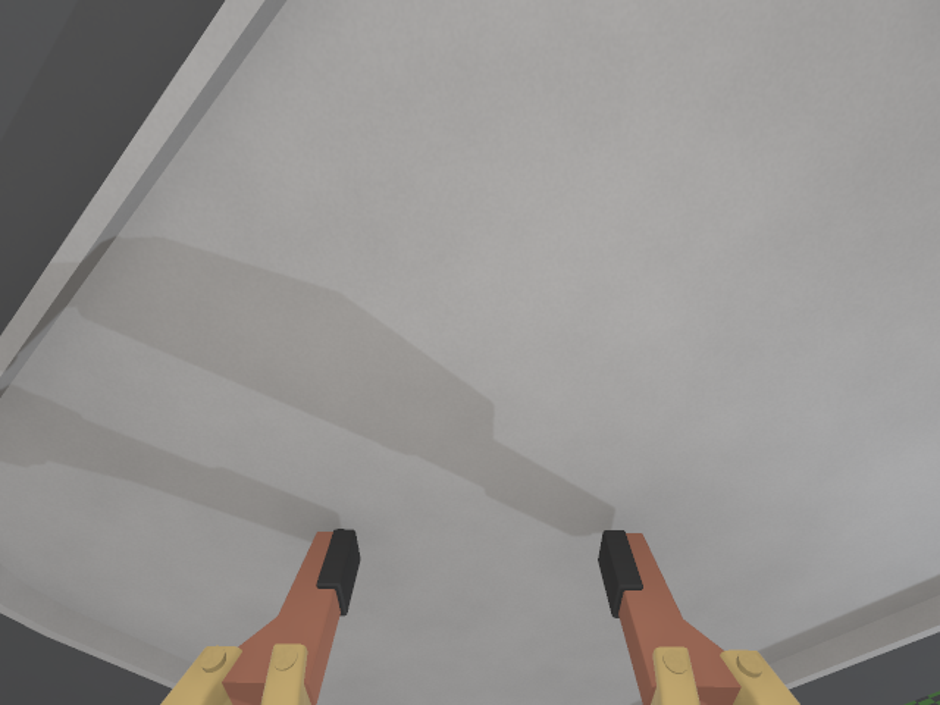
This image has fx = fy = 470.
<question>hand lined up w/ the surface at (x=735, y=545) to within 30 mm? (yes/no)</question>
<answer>no</answer>
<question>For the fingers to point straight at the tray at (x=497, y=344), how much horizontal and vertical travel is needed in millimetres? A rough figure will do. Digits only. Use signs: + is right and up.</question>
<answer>(4, 60)</answer>
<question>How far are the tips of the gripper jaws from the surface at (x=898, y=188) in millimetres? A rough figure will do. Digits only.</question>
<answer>121</answer>
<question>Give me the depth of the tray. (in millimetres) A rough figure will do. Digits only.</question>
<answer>103</answer>
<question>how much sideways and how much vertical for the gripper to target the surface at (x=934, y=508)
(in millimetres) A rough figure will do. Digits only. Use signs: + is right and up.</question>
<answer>(125, 8)</answer>
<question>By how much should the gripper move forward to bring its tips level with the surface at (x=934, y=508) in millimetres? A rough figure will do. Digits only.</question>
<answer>7</answer>
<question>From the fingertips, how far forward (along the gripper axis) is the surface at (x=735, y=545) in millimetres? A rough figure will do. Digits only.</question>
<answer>5</answer>
